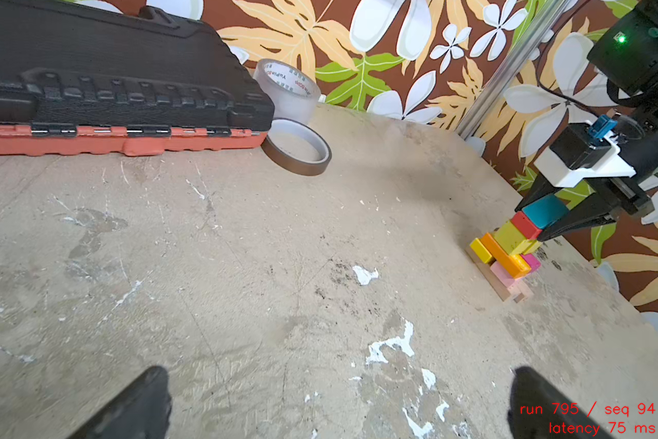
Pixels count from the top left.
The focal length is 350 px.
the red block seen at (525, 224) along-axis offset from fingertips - 276 mm.
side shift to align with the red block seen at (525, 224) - 219 mm to the right.
